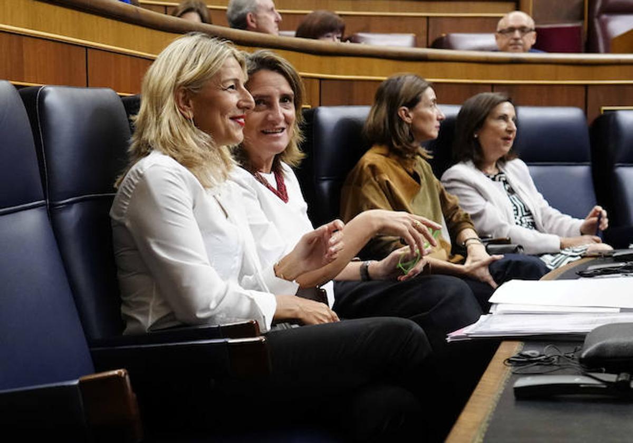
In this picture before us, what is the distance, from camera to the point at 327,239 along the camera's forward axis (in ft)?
3.66

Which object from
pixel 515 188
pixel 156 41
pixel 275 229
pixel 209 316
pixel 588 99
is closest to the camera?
pixel 209 316

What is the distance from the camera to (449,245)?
1.71 m

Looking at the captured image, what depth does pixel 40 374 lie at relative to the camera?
2.54 feet

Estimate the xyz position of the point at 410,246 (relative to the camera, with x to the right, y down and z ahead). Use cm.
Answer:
(13, 4, 125)

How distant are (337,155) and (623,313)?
1012 mm

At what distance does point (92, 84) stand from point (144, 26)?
19cm

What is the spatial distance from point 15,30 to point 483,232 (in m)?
1.04

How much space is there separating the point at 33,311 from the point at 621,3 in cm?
332

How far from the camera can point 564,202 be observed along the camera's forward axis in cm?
208

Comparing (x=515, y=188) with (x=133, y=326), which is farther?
(x=515, y=188)

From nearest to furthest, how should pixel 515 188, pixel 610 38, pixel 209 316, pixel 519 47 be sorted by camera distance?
pixel 209 316, pixel 515 188, pixel 519 47, pixel 610 38

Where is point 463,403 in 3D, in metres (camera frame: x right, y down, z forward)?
(0.20, 0.24, 1.19)

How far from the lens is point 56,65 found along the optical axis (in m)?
1.41

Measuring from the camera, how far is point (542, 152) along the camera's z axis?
2102mm

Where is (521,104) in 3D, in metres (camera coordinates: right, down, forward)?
(0.54, -0.31, 2.34)

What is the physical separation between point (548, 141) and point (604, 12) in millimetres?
1748

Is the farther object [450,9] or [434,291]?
[450,9]

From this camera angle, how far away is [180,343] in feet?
2.66

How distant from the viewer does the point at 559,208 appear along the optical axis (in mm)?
2076

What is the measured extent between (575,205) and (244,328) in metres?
1.43

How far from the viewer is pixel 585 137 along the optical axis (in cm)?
211
